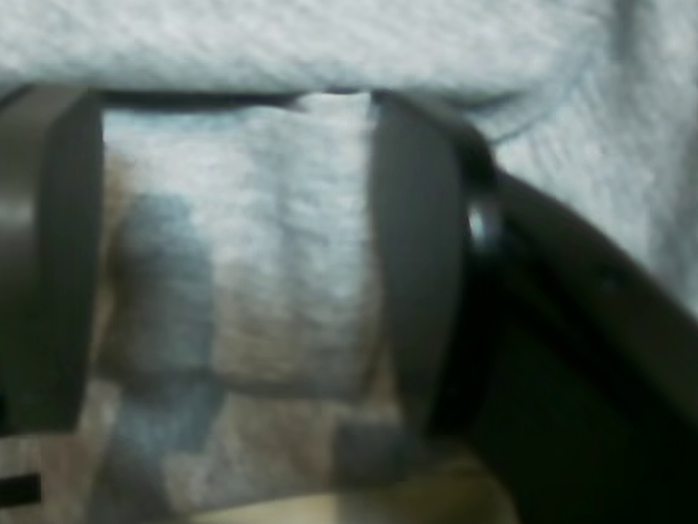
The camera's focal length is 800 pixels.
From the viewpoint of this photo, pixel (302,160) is 130 millimetres away.
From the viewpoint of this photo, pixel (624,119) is 143 millimetres away.
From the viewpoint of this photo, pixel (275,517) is 158 millimetres away.
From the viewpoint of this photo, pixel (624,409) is 71 millimetres away.
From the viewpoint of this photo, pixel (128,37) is 122 millimetres away.
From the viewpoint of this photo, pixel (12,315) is 83 millimetres away.
